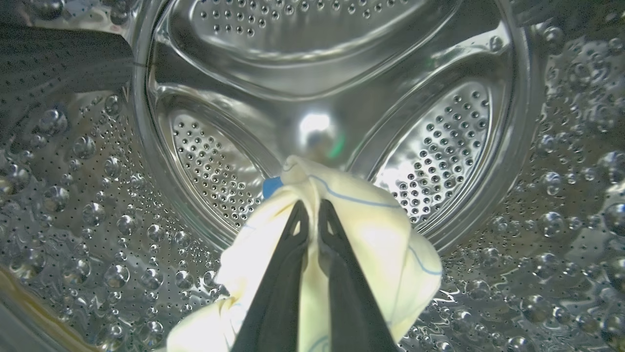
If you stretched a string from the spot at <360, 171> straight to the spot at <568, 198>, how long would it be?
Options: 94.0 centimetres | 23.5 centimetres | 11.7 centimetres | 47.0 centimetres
23.5 centimetres
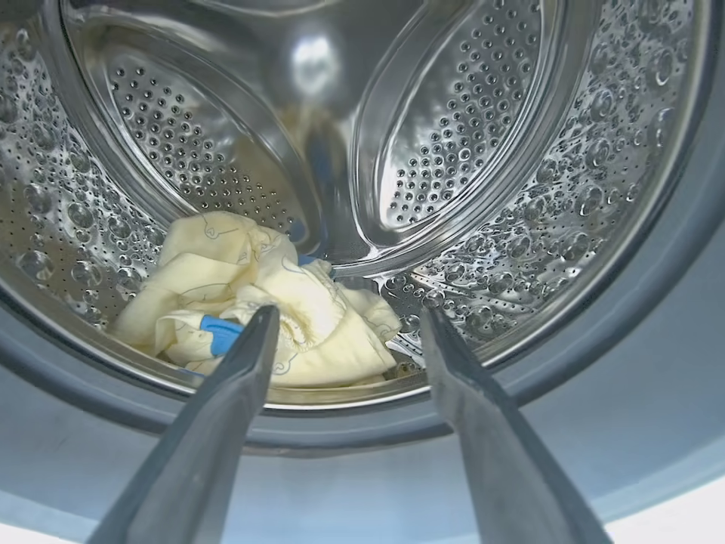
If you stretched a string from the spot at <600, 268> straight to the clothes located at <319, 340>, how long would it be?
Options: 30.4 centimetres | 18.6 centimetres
18.6 centimetres
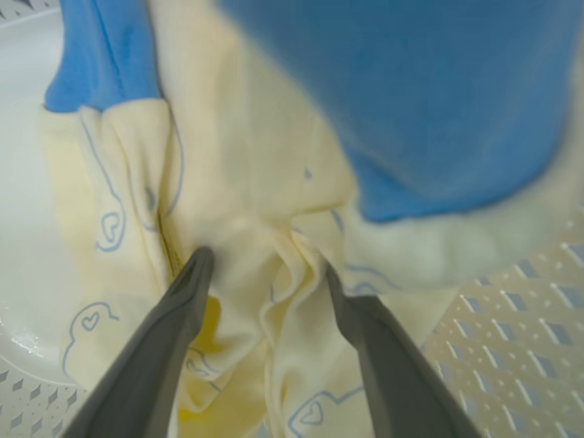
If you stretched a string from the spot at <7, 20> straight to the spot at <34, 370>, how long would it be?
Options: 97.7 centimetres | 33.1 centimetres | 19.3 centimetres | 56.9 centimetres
19.3 centimetres
